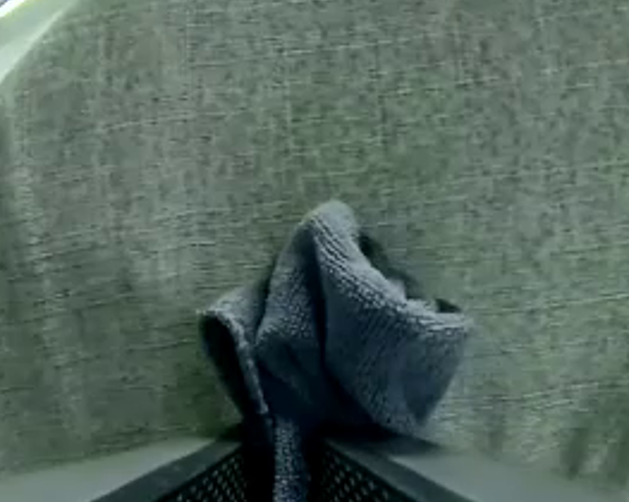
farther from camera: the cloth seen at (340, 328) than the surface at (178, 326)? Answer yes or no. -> No.
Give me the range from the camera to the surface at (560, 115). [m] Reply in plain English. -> It's roughly 0.095 m from the lens.
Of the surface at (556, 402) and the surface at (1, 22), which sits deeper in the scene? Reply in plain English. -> The more distant is the surface at (1, 22).
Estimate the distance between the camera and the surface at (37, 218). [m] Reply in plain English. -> It's about 0.097 m away.
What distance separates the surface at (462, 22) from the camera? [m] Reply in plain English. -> The surface at (462, 22) sits about 0.099 m away.
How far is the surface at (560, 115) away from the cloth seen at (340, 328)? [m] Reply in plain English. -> They're about 0.091 m apart.
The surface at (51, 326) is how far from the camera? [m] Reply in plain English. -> Maybe 0.100 m.
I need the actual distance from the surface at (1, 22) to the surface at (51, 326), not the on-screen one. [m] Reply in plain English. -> Around 5.946 m, point to point.
